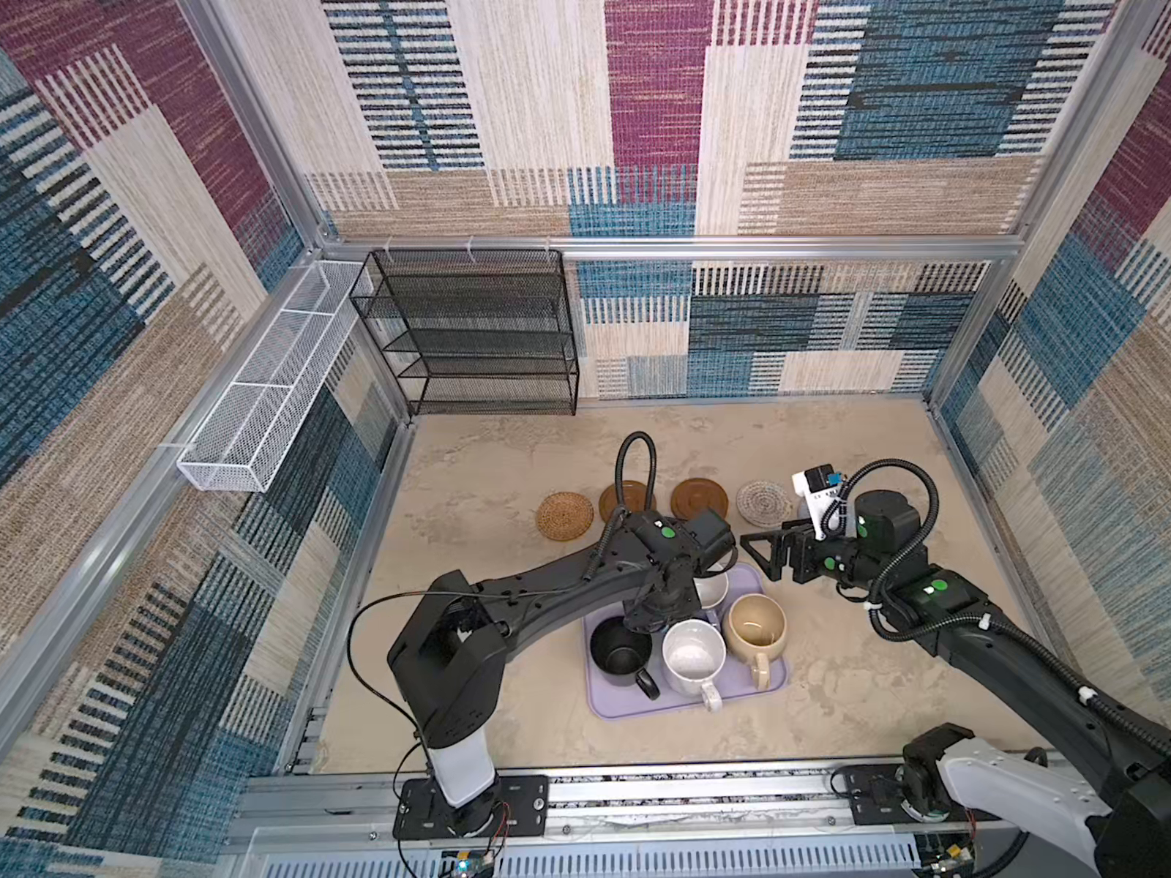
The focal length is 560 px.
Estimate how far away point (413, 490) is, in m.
1.09
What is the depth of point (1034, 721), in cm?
49.5
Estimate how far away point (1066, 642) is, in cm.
89.9
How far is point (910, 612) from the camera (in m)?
0.58
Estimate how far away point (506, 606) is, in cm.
47.6
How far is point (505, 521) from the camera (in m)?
1.04
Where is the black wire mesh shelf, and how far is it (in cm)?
(457, 328), 111.1 cm
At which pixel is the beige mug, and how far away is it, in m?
(755, 624), 0.893 m
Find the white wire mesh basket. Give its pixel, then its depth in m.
(254, 421), 0.738 m
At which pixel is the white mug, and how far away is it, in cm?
(694, 651), 86.6 cm
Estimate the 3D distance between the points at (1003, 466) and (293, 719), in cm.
130.1
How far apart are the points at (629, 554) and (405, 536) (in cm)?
63.7
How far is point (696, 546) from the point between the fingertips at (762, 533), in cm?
18.3
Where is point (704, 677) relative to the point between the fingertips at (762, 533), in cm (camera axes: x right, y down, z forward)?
-8.8, 19.4, -3.5
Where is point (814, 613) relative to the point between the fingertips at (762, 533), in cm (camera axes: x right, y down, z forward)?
11.0, 15.1, 12.3
